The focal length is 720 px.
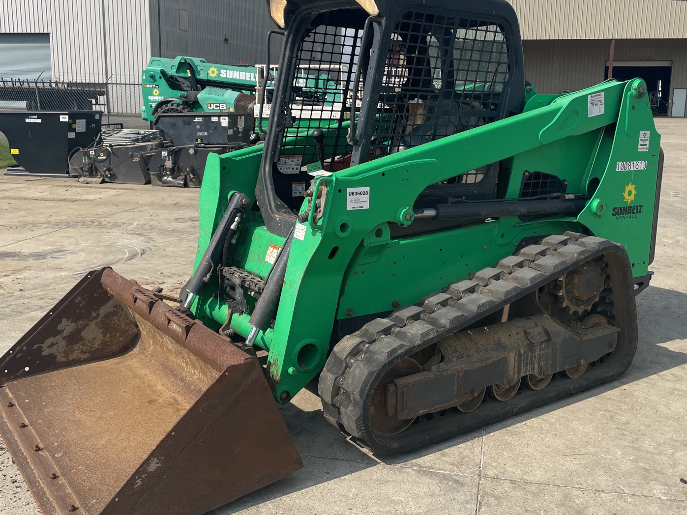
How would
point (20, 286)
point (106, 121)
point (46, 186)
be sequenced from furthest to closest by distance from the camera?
point (106, 121)
point (46, 186)
point (20, 286)

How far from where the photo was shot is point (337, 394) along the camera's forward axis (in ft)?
11.3

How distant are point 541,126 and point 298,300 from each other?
1839 mm

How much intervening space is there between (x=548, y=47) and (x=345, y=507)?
3823 cm

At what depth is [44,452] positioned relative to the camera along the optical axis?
3466mm

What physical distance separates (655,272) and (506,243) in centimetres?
379

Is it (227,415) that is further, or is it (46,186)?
(46,186)

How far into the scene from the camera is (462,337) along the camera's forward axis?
12.8 feet

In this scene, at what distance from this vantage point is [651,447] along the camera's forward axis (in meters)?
3.71

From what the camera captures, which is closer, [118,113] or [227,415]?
[227,415]

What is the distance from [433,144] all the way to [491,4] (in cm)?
108

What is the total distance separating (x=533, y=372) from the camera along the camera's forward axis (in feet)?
13.4

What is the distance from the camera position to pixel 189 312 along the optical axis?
15.0 ft

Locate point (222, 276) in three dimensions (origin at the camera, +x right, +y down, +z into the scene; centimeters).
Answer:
(-74, 12, 441)

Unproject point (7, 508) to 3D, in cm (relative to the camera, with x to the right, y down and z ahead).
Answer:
(-147, 110, 321)

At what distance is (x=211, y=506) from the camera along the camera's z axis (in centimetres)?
310

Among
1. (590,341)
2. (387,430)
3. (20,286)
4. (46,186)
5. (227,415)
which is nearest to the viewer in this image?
(227,415)

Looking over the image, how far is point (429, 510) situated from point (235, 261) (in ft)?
6.75

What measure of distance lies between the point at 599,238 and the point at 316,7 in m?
2.24

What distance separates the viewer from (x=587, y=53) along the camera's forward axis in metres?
37.8

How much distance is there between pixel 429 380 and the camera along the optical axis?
3.60 m

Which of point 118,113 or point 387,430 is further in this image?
point 118,113

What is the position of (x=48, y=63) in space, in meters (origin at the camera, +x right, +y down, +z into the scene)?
(-13.35, -8.83, 32.48)
